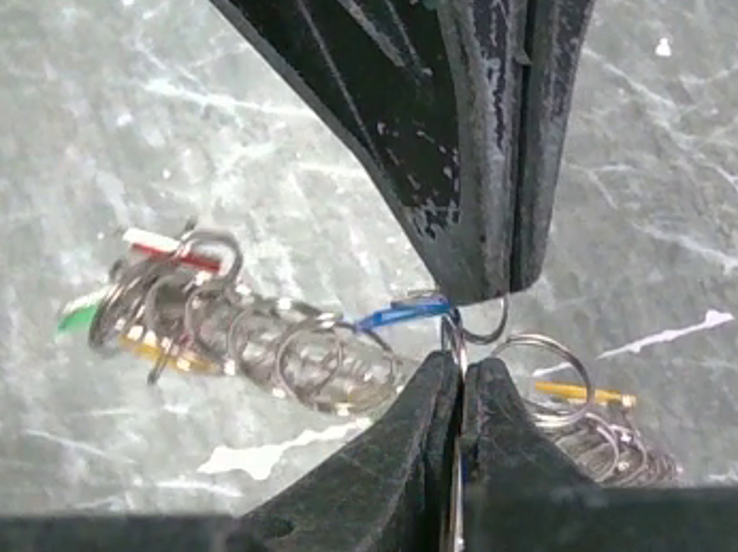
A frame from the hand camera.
Question: Estimate the camera's range to the spot at pixel column 218, row 418. No need to be exact.
Answer: The camera depth at the spot at pixel column 218, row 418 is 44 cm.

Question: Say how far the spot at pixel column 235, row 269 is from the spot at pixel column 205, row 499. No need to be exact.
Answer: The distance of the spot at pixel column 235, row 269 from the spot at pixel column 205, row 499 is about 12 cm.

Question: What's the distance from my viewpoint to the spot at pixel column 205, row 499? No need to be exact.
Answer: As far as I can tell, the spot at pixel column 205, row 499 is 43 cm from the camera.

Question: what is distance between the spot at pixel column 491, row 175 and the spot at pixel column 214, row 374
No need to be exact.
Answer: Taking depth into account, the spot at pixel column 491, row 175 and the spot at pixel column 214, row 374 are 35 cm apart.

